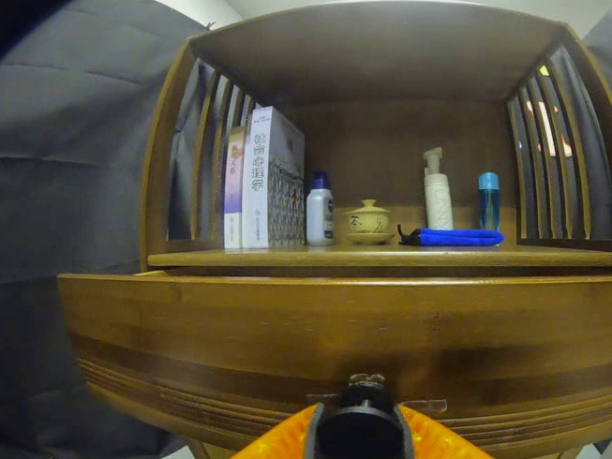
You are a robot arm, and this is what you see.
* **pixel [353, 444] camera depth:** 0.094 meters
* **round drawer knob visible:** yes
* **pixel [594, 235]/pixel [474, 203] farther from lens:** pixel [474, 203]
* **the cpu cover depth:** no cpu cover in this image
